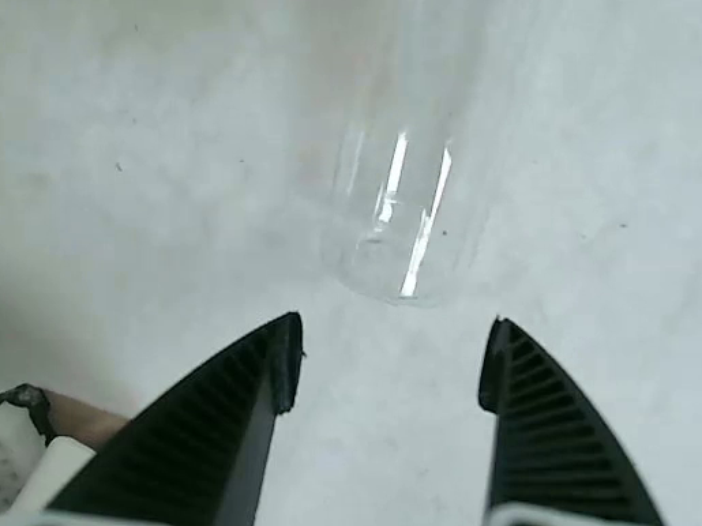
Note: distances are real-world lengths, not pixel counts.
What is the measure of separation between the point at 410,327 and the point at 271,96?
8.6cm

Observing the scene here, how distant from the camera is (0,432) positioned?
225 mm

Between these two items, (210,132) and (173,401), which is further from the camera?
(210,132)

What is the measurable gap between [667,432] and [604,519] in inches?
6.27

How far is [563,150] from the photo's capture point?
173mm

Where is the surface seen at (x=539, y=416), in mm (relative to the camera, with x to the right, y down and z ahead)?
(31, 25, 102)

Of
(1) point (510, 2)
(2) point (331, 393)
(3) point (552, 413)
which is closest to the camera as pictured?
(3) point (552, 413)

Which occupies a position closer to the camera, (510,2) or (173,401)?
(173,401)

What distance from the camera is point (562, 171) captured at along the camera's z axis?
17.6 centimetres

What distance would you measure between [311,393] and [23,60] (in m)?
0.14

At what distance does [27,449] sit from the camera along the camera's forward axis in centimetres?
23.0

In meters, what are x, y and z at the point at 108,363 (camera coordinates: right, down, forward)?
(-0.087, 0.036, 0.219)

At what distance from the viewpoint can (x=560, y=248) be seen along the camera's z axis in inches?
7.37

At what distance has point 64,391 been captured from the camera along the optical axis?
227 millimetres

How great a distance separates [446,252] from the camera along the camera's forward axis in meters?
0.19

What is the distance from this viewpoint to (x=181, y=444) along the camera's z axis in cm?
9.5

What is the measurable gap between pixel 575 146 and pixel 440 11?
2.07 inches

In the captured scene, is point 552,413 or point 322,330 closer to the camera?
point 552,413

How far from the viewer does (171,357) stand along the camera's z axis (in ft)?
0.71

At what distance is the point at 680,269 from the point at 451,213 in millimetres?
72

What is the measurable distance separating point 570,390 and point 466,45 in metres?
0.10

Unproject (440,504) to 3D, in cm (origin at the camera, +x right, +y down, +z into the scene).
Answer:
(3.5, 9.5, 24.0)

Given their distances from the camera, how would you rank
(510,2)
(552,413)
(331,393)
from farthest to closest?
(331,393) → (510,2) → (552,413)
